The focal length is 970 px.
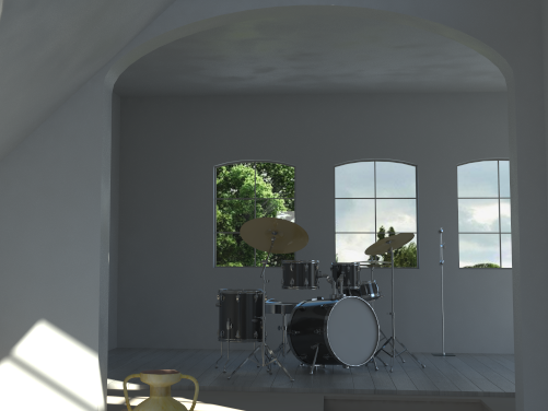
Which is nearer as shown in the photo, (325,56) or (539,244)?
(539,244)

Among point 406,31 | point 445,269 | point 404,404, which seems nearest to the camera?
point 404,404

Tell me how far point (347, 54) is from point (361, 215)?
2.67 m

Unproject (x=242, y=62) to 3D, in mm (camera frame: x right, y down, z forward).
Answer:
(-312, -1401, 9470)

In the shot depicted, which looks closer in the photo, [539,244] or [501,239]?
[539,244]

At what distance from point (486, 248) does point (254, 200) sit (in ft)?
8.81

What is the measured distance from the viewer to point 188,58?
30.3 ft

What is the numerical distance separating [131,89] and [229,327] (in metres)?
3.37

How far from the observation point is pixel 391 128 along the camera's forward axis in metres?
11.2

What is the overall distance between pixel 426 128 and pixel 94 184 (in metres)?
5.87

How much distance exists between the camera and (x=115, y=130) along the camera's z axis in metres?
11.1

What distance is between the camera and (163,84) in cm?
1061

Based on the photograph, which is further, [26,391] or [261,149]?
[261,149]

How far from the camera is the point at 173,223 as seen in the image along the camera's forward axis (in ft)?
37.0

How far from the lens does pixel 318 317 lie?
8.79 m

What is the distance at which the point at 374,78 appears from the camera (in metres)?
10.3

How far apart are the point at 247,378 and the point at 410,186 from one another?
3835 millimetres

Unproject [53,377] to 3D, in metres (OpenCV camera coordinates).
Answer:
(-1.39, 1.08, 6.07)

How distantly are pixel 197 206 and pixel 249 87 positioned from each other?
1.53m

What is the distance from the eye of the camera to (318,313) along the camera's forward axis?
8.82 meters

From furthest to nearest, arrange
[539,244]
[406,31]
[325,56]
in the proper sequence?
[325,56]
[406,31]
[539,244]

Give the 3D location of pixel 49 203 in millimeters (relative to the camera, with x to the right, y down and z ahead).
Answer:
(-1435, -10, 6136)

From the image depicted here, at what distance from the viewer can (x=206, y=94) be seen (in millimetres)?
11242
